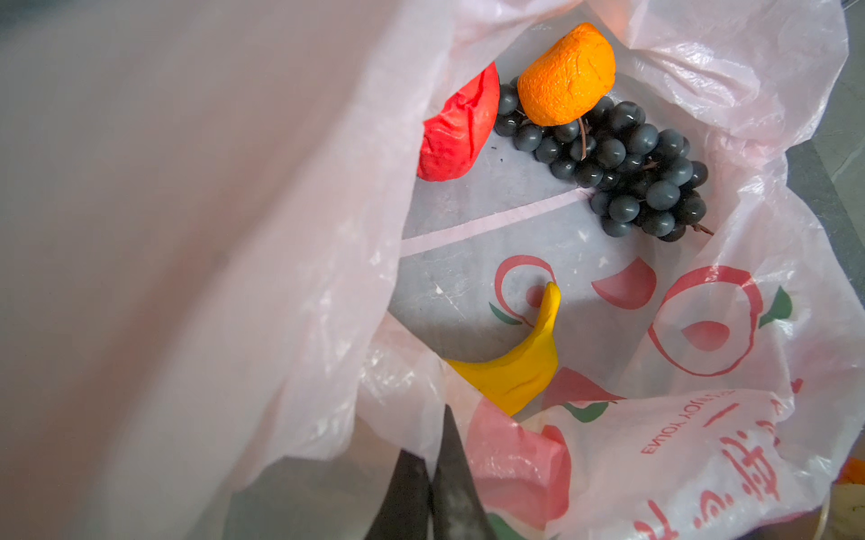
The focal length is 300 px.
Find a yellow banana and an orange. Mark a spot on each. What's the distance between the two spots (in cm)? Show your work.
Yellow banana: at (512, 377), depth ≈ 16.3 cm
Orange: at (569, 77), depth ≈ 17.1 cm
Gap in the image plane ≈ 16.0 cm
Depth gap = 17.1 - 16.3 = 0.8 cm
Distance = sqrt(gap in the image plane^2 + depth gap^2) = sqrt(16.0^2 + 0.8^2) = 16.0 cm
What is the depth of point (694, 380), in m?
0.168
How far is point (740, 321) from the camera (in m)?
0.163
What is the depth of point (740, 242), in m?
0.175
